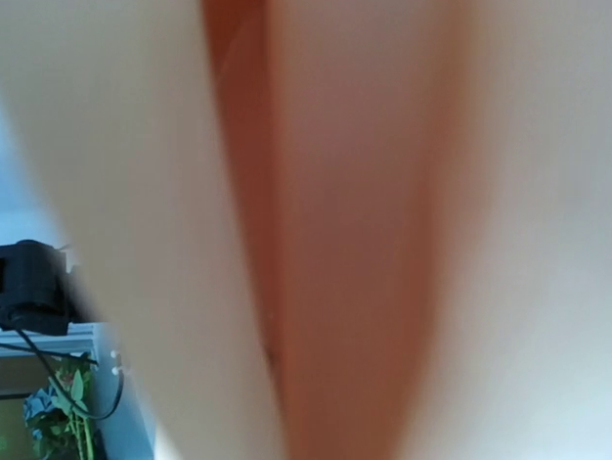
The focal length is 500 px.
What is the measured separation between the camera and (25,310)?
0.441 meters

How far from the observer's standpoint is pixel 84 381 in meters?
0.770

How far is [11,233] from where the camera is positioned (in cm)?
63.9

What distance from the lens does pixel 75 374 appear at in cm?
77.2

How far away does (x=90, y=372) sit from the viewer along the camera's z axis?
77.6cm

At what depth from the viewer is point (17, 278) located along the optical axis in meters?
0.445

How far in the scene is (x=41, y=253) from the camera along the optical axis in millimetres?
476
